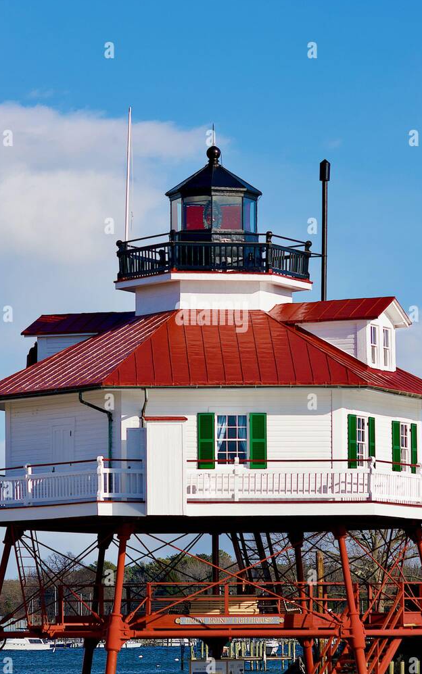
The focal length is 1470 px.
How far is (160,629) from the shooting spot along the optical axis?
130 ft

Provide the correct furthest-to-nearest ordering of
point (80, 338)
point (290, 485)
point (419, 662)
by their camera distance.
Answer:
point (419, 662)
point (80, 338)
point (290, 485)

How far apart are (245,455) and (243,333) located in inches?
161

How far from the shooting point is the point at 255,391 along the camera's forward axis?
1595 inches

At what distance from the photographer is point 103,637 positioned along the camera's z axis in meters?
40.0

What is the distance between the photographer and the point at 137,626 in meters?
39.9

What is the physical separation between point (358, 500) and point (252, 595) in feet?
15.2

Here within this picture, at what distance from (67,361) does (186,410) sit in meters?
5.51

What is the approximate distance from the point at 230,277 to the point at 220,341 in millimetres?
2577

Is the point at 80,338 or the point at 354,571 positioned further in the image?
the point at 354,571

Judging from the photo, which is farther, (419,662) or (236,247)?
(419,662)

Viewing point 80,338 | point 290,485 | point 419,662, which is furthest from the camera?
point 419,662

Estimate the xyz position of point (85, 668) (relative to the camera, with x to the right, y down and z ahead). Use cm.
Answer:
(-406, 1073, 4769)

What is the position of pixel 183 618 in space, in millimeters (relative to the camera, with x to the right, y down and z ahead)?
(-740, 7598, 39767)

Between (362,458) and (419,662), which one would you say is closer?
(362,458)

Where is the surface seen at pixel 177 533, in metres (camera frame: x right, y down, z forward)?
(-1.00, 5.85, 43.81)

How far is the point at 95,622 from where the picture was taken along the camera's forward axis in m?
41.3

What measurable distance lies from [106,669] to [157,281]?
11.9 m

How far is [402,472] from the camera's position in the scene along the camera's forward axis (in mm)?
42255

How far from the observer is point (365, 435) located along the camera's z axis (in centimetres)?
4239

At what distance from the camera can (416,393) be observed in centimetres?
4399

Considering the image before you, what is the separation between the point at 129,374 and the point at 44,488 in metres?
3.95

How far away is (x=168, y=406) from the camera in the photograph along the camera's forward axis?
40646mm
